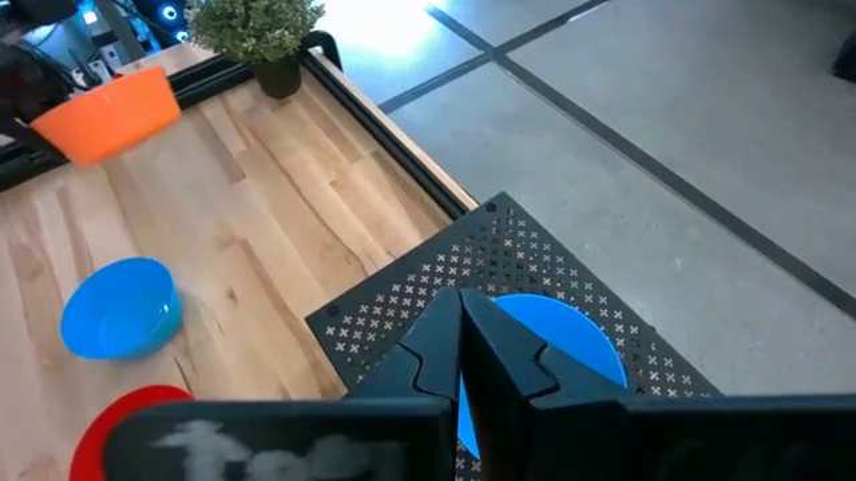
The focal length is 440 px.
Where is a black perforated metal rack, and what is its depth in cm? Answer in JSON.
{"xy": [495, 253], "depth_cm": 37.9}
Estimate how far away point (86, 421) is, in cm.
44.7
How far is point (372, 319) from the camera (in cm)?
35.1
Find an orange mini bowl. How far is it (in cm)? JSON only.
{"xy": [111, 118], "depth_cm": 34.8}
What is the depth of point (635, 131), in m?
1.769
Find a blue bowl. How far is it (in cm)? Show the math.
Pixel: (121, 322)
Edges: (64, 308), (181, 308)
Span in pixels = 181 − 64 = 117 px
True span ≈ 12.2 cm
Depth = focal length × true span ÷ span in pixels = 440 × 12.2 ÷ 117 = 45.9 cm
